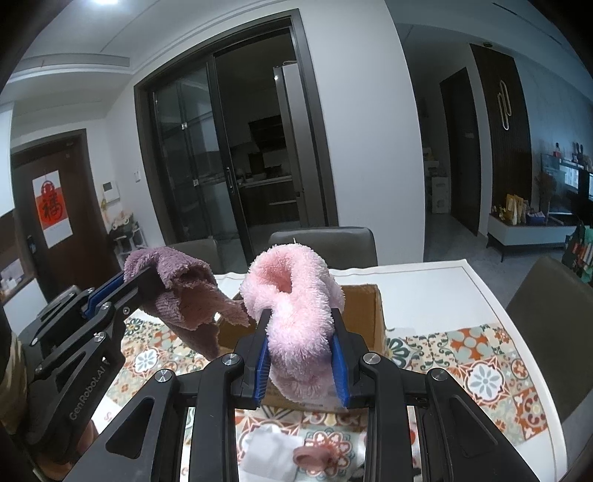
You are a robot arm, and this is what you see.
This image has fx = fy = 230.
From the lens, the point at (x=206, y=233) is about 189.1 centimeters away.
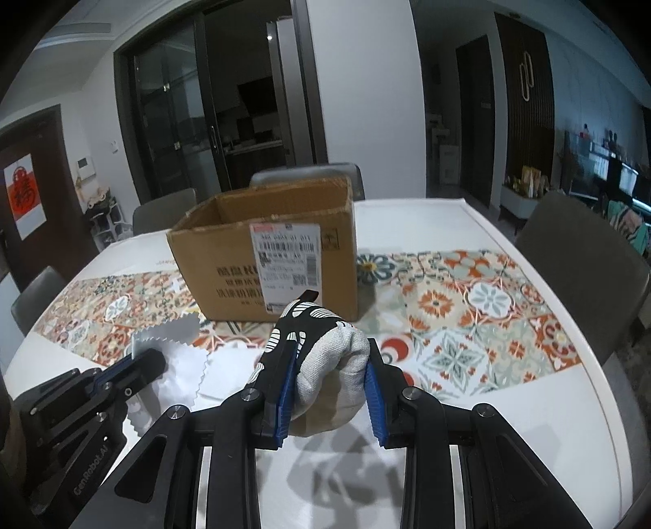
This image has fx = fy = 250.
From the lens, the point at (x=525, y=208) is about 166.5 centimeters away.
